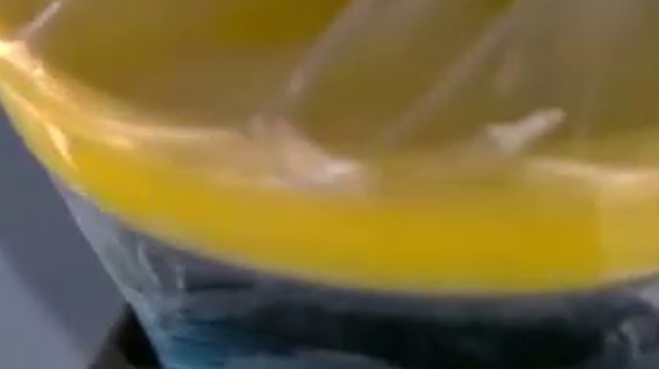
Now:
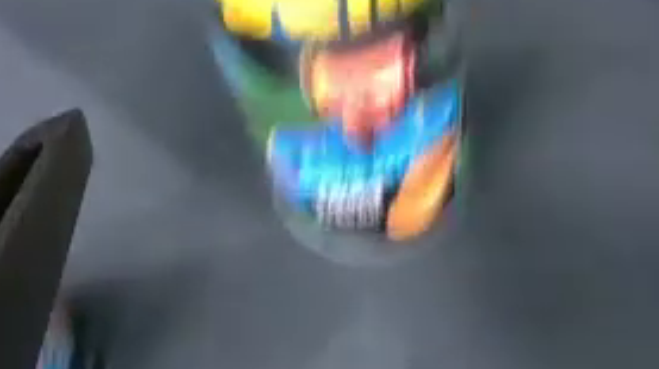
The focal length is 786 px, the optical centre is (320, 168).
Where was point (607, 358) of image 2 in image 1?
out of view
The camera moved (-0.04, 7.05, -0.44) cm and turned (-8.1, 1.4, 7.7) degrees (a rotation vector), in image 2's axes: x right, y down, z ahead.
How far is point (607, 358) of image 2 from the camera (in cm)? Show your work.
Match in image 1: out of view, so can't triangulate
Estimated depth ≈ 22.0 cm
